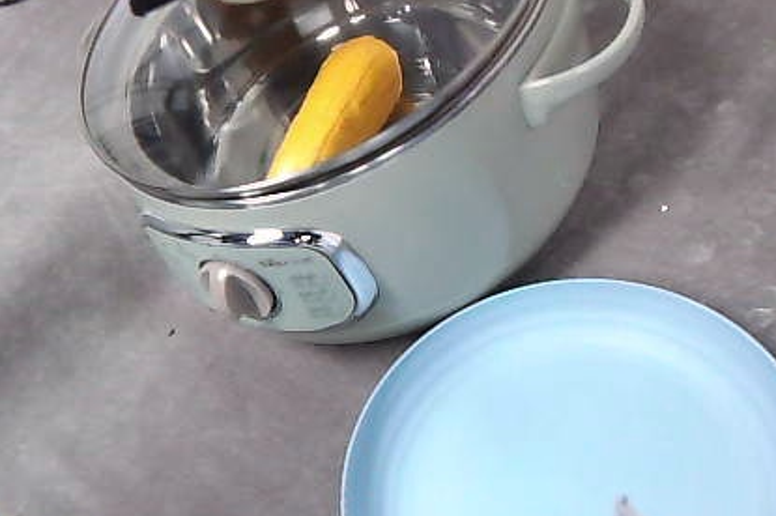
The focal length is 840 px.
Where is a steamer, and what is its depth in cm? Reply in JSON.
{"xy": [462, 176], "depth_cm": 35.9}
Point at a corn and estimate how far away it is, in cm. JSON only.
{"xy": [339, 101], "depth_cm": 44.1}
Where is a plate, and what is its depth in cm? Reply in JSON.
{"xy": [588, 496], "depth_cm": 37.5}
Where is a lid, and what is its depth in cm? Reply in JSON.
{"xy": [445, 8], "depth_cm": 47.4}
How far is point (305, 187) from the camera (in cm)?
34.7
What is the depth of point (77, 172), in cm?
63.7
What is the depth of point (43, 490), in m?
0.497
